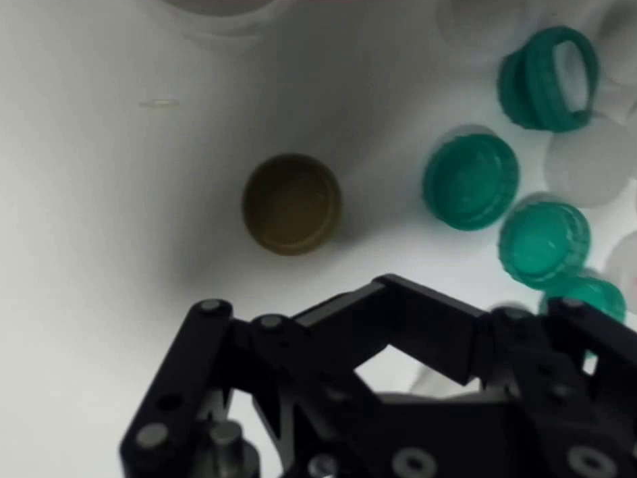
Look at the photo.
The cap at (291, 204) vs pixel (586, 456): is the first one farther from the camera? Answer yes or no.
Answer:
Yes
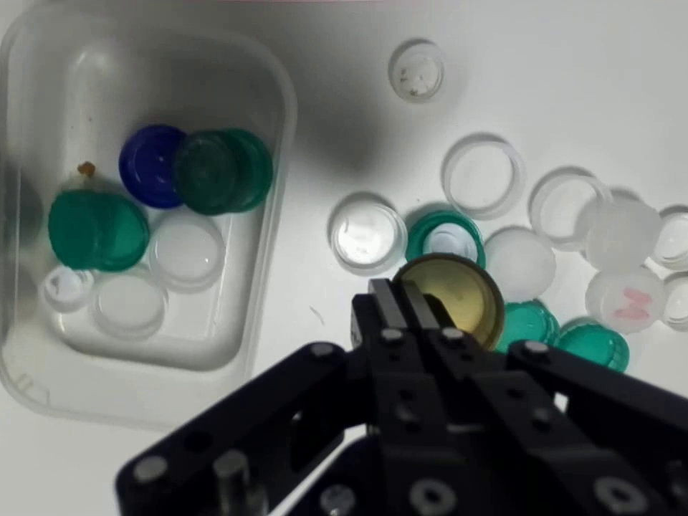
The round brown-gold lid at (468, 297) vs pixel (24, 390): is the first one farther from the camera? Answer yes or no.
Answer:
No
